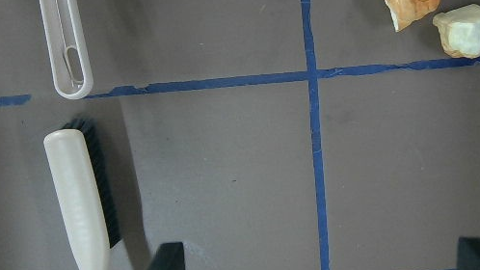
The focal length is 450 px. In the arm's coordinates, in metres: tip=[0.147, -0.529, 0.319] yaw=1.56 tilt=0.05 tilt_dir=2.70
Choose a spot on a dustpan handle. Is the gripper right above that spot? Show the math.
Dustpan handle: pixel (71, 69)
Spot straight below the gripper: (292, 124)
Gap right in the picture ≈ -0.206 m
Gap up in the picture ≈ 0.066 m
Picture right, in the arm's axes = (cos(yaw), sin(yaw)) = (cos(1.56), sin(1.56)) = (0.011, 1.000)
Picture up, in the arm's axes = (-sin(yaw), cos(yaw)) = (-1.000, 0.011)
Move = gap right · picture right + gap up · picture up = -0.206 · (0.011, 1.000) + 0.066 · (-1.000, 0.011) = (-0.068, -0.205) m
Goal = tip + move = (0.147, -0.529) + (-0.068, -0.205) = (0.079, -0.734) m
Distance to move = √((-0.068)² + (-0.205)²) = 0.216 m
Lined up (within 0.02 m)? 0.216 ≥ 0.02, so no
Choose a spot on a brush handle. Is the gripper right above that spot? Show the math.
Brush handle: pixel (65, 146)
Spot straight below the gripper: (292, 124)
Gap right in the picture ≈ -0.223 m
Gap up in the picture ≈ -0.008 m
Picture right, in the arm's axes = (cos(yaw), sin(yaw)) = (cos(1.56), sin(1.56)) = (0.011, 1.000)
Picture up, in the arm's axes = (-sin(yaw), cos(yaw)) = (-1.000, 0.011)
Move = gap right · picture right + gap up · picture up = -0.223 · (0.011, 1.000) + (-0.008) · (-1.000, 0.011) = (0.006, -0.223) m
Goal = tip + move = (0.147, -0.529) + (0.006, -0.223) = (0.153, -0.752) m
Distance to move = √(0.006² + (-0.223)²) = 0.223 m
Lined up (within 0.02 m)? 0.223 ≥ 0.02, so no
